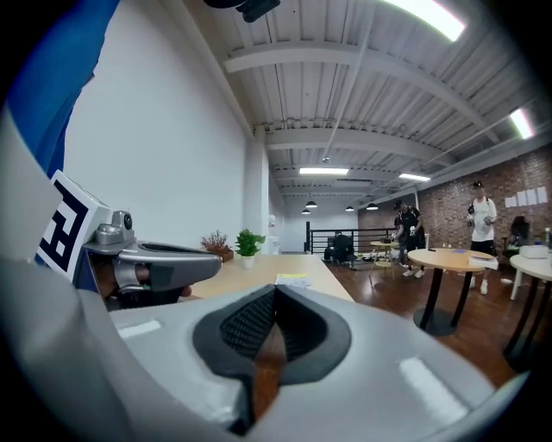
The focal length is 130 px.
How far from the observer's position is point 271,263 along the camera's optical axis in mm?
1088

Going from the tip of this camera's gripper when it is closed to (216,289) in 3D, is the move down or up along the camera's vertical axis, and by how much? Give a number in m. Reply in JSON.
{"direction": "down", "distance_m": 0.293}

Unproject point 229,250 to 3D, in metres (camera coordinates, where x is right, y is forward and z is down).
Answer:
(-0.477, 1.209, 0.292)

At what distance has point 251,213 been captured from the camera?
203.6cm

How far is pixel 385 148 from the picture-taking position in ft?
6.510

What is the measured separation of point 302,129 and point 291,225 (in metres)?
3.496

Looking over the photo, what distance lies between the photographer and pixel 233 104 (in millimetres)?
1279

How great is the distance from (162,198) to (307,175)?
160.71 inches

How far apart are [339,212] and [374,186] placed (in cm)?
173.3

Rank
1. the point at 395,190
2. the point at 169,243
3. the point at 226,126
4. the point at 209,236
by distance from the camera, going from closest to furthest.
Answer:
the point at 169,243
the point at 209,236
the point at 226,126
the point at 395,190

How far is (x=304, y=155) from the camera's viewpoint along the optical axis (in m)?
3.299

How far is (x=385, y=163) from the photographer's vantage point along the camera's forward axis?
3.112m

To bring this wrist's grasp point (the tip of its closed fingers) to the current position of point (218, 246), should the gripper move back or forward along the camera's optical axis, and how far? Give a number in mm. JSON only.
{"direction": "forward", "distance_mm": 798}

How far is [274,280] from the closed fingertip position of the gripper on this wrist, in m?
0.693

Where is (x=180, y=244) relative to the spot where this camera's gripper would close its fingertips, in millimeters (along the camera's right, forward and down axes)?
(-677, 668, 113)

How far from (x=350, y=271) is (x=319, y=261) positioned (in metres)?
2.264

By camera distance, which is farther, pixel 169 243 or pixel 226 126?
pixel 226 126

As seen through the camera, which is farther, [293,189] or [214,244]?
[293,189]

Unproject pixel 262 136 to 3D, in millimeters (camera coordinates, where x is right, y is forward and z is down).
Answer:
(-291, 2122, -1538)

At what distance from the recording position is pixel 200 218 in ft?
3.287

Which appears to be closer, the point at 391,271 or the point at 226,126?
the point at 226,126

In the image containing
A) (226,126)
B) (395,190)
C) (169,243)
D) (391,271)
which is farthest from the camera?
(395,190)

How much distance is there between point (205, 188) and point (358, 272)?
3.317m

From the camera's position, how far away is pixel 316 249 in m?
4.626

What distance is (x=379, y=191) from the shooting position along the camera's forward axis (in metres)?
4.344

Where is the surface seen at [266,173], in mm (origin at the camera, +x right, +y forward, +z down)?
(-226, 2434, -933)

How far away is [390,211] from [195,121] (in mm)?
5935
